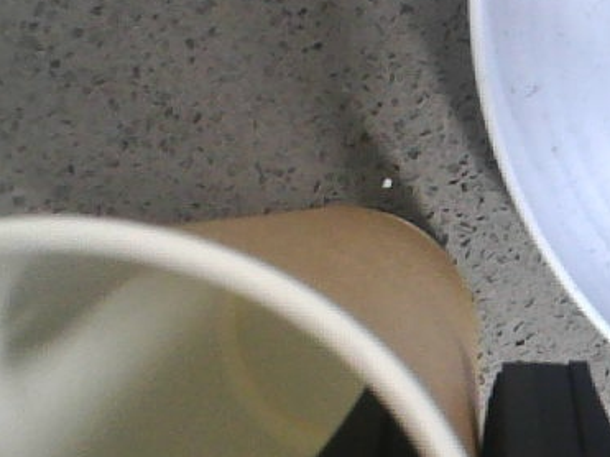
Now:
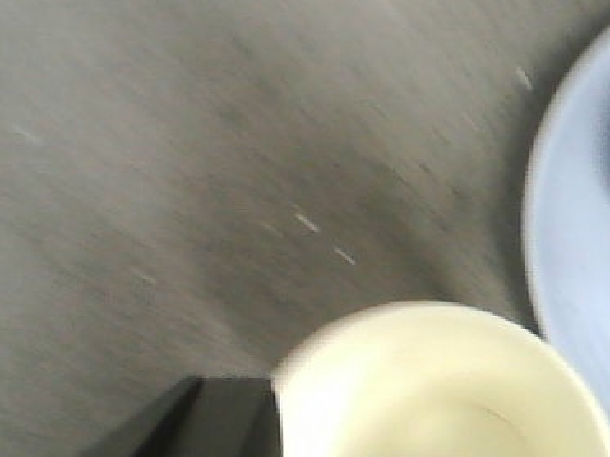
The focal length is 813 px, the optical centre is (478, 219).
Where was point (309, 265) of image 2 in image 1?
[116, 12]
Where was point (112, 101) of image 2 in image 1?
out of view
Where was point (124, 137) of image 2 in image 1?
out of view
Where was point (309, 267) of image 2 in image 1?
[117, 15]
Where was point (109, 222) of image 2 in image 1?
out of view
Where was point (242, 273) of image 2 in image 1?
[5, 23]
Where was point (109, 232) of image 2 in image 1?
out of view
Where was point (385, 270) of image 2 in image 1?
[242, 24]
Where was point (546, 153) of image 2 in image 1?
out of view
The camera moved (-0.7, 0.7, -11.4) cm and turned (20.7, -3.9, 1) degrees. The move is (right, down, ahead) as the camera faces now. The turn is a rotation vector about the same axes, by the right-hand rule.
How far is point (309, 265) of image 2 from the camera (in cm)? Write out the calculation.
In image 1: (116, 12)
Lens distortion: small
Without the rotation = (116, 12) rotated by (-20.7, 3.9, -1) degrees = (187, 318)
Shift in x = 187 - 309 = -122 px
Pixels from centre = 187 - 478 = -291 px
Depth = (focal length * move right - pixels from centre * move ahead) / shift = (813 * (-0.7) - (-291) * (-11.4)) / (-122) = (-569.1 - 3317.4) / (-122) = -3886.5 / (-122) = 31.9 cm
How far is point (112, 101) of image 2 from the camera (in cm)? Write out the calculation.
In image 1: out of view, so can't triangulate
Depth ~ 35.0 cm
